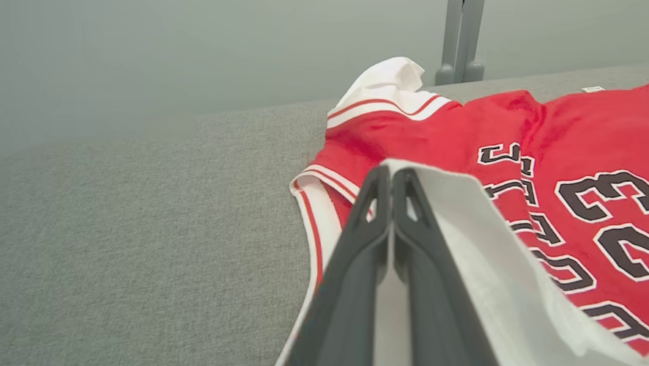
- Tell me if pixel 505,136 is beyond 60 centimetres from the camera. (yes/no)
= No
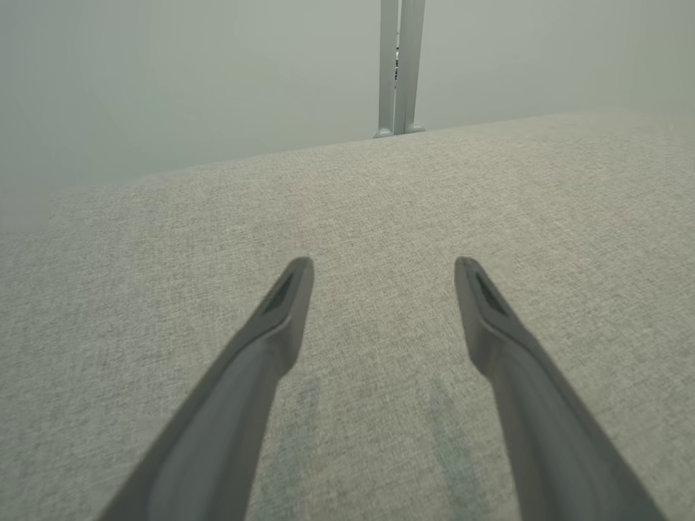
- Tell me if pixel 457,500 is beyond 6.4 centimetres from the camera. (yes/no)
= Yes
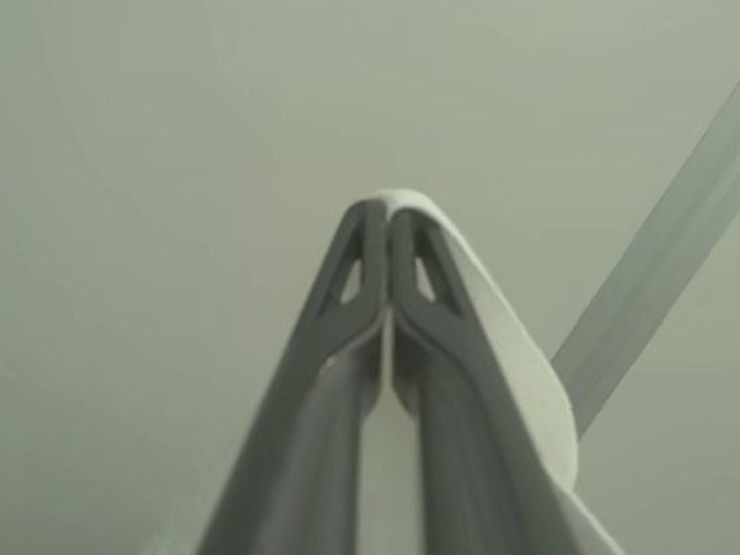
- Tell me if pixel 107,142 is beyond 20 centimetres from the camera. (yes/no)
= Yes
